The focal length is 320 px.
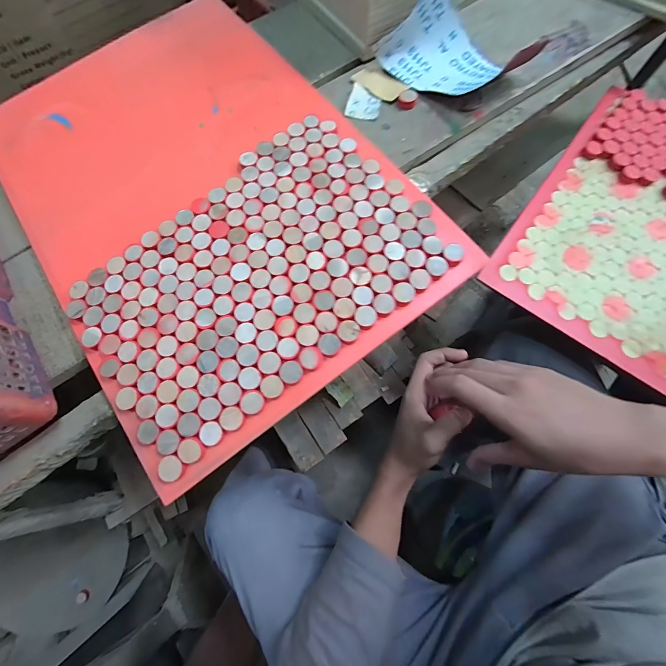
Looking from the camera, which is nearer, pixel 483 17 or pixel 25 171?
pixel 25 171

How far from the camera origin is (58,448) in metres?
0.333

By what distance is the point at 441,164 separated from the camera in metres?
0.409

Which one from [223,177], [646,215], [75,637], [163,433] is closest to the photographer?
[163,433]

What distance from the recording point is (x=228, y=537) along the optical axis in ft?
1.181

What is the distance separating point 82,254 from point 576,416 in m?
0.496

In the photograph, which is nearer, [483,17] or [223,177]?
[223,177]

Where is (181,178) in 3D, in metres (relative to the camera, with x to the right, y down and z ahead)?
(-0.185, -0.187, 0.388)

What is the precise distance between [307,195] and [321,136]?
87 mm

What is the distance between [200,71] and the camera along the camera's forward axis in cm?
44.4

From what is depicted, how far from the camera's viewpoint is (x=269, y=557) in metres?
0.355

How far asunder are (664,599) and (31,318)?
29.37 inches

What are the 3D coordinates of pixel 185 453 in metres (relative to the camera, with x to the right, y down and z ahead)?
(-0.135, 0.110, 0.292)

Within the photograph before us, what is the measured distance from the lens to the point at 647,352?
373 millimetres

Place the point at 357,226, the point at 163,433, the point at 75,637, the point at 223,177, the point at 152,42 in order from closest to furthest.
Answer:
the point at 163,433 → the point at 357,226 → the point at 223,177 → the point at 152,42 → the point at 75,637

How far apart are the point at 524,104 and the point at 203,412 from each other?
1.802ft

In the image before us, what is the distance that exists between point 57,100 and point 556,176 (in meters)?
0.700

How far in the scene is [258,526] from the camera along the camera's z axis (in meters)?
0.365

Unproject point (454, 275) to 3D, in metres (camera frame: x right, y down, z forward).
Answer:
(0.127, -0.060, 0.340)

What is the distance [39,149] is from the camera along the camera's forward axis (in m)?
0.419

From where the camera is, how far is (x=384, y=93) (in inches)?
16.58

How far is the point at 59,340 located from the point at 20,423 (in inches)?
3.63
